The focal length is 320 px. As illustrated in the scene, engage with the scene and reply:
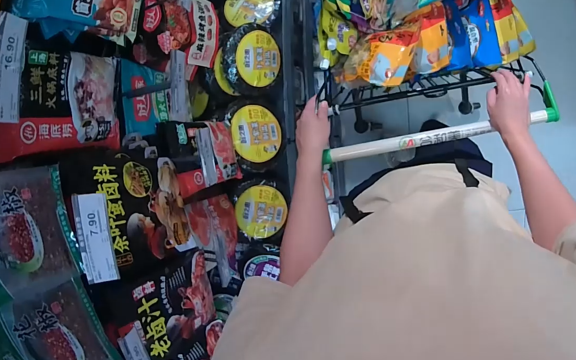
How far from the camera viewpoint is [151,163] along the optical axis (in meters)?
0.51

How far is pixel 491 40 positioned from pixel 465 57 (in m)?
0.07

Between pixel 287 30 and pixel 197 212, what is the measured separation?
0.60 m

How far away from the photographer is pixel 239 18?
0.89 m

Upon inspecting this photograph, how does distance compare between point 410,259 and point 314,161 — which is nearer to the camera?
point 410,259

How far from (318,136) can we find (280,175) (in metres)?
0.34

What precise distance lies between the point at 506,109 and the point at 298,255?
45.4 centimetres

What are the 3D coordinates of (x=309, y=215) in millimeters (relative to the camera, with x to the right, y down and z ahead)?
(36, 60, 550)

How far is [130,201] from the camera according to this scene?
1.478ft

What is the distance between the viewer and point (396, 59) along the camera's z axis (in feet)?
1.98

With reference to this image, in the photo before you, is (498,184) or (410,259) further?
(498,184)

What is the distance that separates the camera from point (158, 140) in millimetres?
622

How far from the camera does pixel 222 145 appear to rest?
2.496ft

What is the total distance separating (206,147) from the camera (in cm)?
56.2

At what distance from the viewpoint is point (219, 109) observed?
0.92 m

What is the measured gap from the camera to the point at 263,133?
88.9 centimetres

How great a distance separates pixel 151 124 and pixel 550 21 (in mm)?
1888

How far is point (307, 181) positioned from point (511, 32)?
0.55 metres

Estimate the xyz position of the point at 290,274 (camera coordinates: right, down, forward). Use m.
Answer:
(0.000, 0.145, 0.485)

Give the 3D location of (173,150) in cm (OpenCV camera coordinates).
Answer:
(-24.2, -5.6, 64.2)
